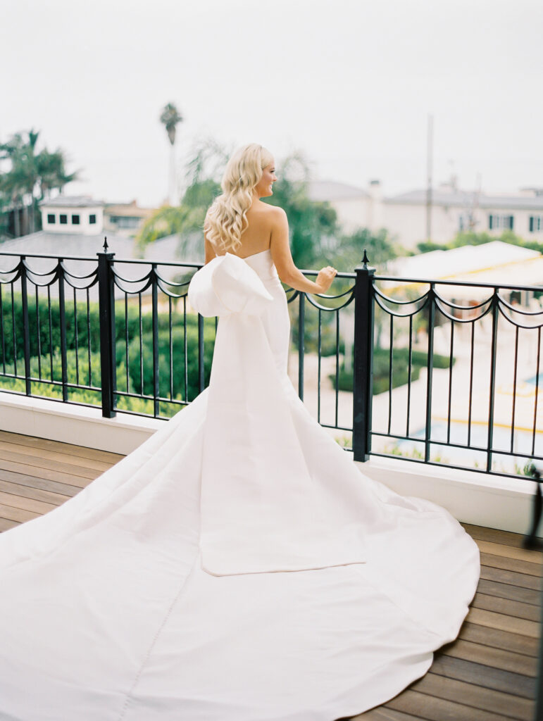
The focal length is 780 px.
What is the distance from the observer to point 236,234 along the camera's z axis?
2875mm

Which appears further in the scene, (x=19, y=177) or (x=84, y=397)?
(x=19, y=177)

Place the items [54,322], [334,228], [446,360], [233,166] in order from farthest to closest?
[446,360] > [334,228] > [54,322] > [233,166]

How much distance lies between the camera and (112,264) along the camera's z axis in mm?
4078

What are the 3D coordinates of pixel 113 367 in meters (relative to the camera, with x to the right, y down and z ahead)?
(-0.85, 0.04, 4.20)

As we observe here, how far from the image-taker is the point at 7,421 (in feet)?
14.7

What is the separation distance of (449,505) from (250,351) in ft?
3.58

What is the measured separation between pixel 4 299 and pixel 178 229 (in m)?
4.93

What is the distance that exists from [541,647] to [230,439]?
1.95 metres

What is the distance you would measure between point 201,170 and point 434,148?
1217 centimetres

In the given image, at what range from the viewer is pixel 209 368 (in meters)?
17.3

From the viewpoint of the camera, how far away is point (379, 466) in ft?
11.2

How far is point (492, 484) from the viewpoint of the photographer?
10.4 feet

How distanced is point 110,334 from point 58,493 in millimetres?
958

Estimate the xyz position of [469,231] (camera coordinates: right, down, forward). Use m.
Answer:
(6.78, -4.43, 26.78)

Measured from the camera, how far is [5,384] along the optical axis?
63.2 feet

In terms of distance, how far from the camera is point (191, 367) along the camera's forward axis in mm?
16250

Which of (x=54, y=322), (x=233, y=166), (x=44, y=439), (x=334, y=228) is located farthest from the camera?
(x=334, y=228)

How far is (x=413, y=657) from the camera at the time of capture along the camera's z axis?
7.22ft

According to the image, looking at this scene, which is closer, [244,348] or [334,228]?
[244,348]

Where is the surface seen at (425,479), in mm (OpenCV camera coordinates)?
(648, 504, 3299)

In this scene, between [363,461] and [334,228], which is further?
[334,228]

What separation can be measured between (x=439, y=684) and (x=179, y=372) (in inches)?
572
